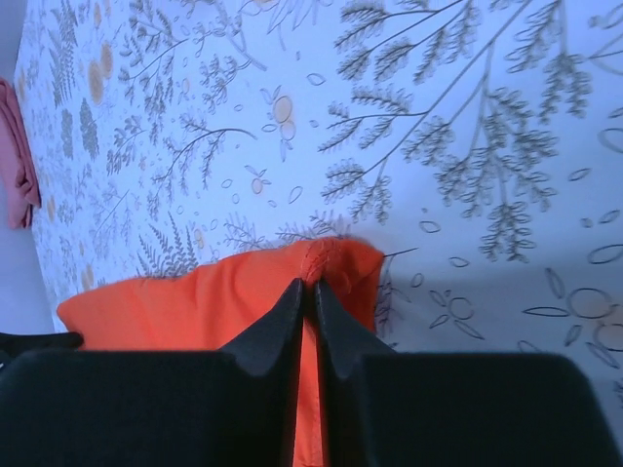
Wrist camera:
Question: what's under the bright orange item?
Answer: It's lying on a pale fabric printed with leafy sprigs.

Question: Of the point at <362, 237> and the spot @ <194, 300>, is the latter farther from the camera? True or false?
Answer: true

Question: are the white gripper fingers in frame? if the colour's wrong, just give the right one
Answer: Black

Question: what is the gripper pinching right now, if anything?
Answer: Cloth

Question: Please compute the straight-line distance between the point at <556, 99> and the spot @ <194, 300>. Report lengths in cm. Number only.
Answer: 22.8

